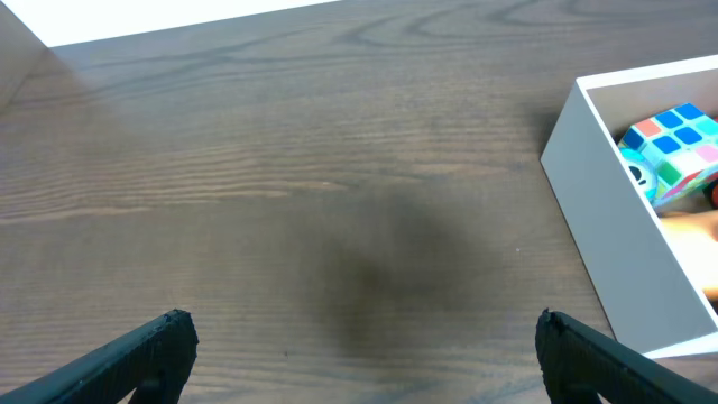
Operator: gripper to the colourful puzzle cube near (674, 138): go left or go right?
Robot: From what I can see, right.
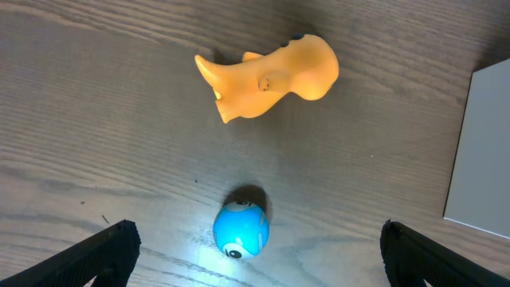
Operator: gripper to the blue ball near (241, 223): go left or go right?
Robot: From what I can see, left.
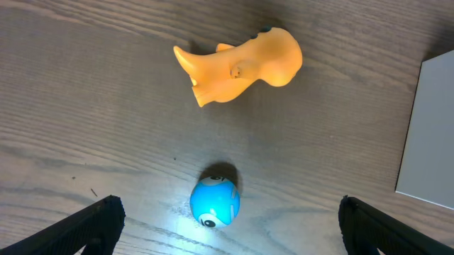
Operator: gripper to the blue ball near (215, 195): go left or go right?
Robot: From what I can see, left.
